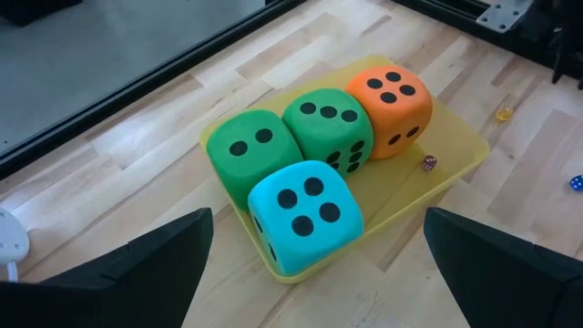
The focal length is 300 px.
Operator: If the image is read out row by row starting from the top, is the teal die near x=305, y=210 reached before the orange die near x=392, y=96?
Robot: No.
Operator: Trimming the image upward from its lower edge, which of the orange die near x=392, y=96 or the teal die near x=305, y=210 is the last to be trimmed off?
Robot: The orange die.
